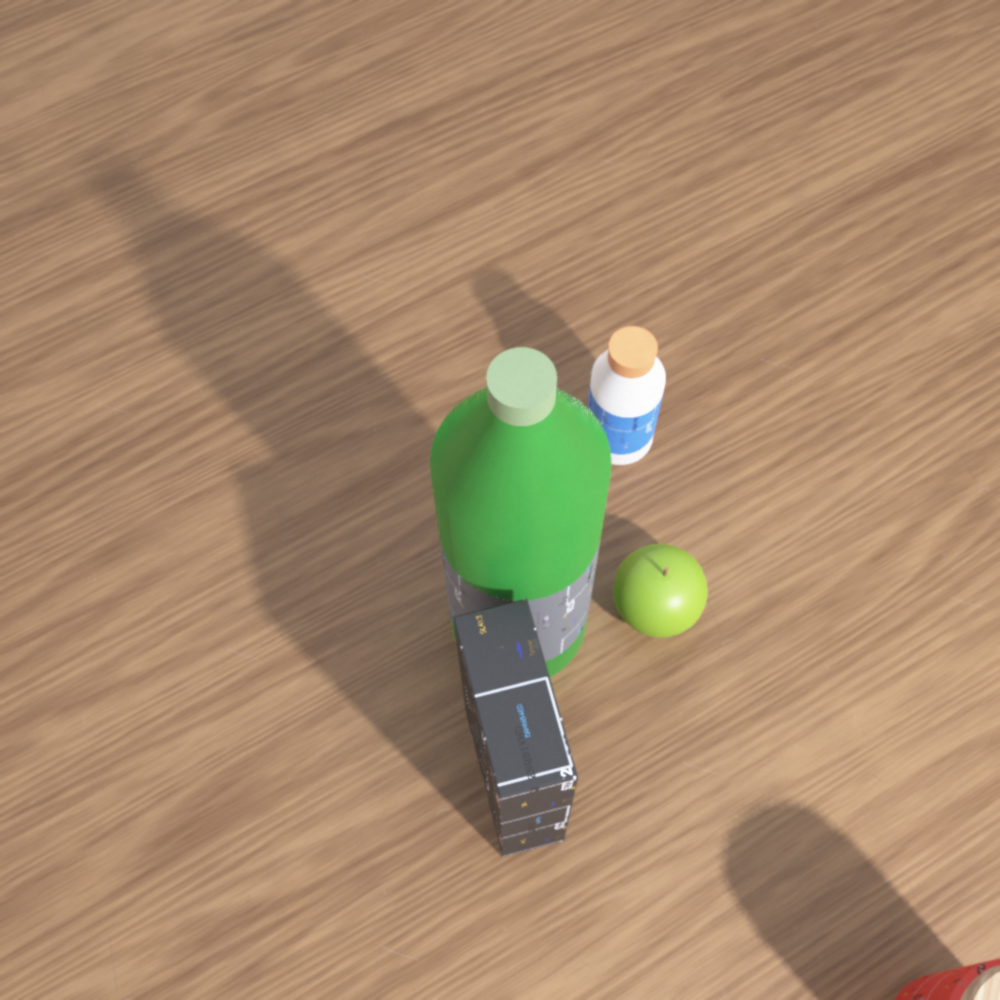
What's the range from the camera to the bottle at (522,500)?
Its depth is about 564 millimetres.
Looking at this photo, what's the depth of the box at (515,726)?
596 millimetres, roughly.
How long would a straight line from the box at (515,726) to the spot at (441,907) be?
Roughly 196 millimetres in a straight line.
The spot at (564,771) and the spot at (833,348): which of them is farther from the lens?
The spot at (833,348) lies farther out.
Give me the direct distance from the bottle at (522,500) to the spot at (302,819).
Somewhere around 304 millimetres.
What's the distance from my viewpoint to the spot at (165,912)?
Its depth is about 734 millimetres.
